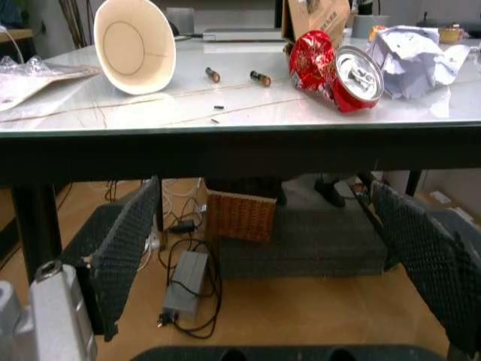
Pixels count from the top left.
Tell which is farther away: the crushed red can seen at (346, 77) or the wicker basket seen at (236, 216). The wicker basket
